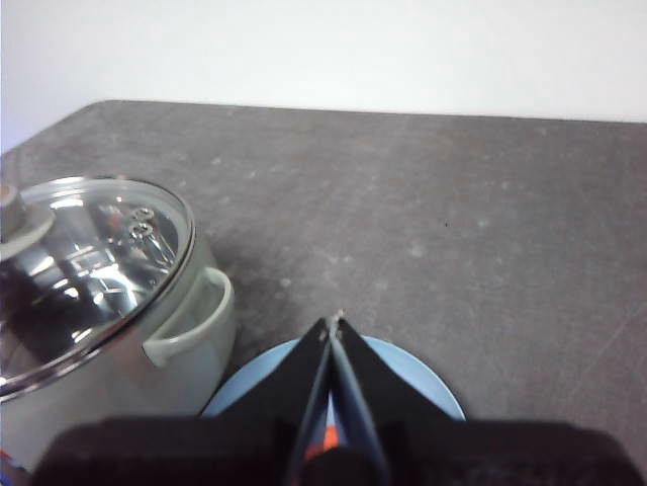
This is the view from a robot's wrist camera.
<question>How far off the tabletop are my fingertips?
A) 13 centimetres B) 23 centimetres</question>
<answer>B)</answer>
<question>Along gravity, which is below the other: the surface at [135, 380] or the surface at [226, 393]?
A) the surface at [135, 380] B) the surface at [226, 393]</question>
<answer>B)</answer>
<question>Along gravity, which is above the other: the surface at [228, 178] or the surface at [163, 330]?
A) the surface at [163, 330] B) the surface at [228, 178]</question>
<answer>A)</answer>
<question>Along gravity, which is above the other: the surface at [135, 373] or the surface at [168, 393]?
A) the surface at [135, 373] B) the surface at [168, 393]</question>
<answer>A)</answer>
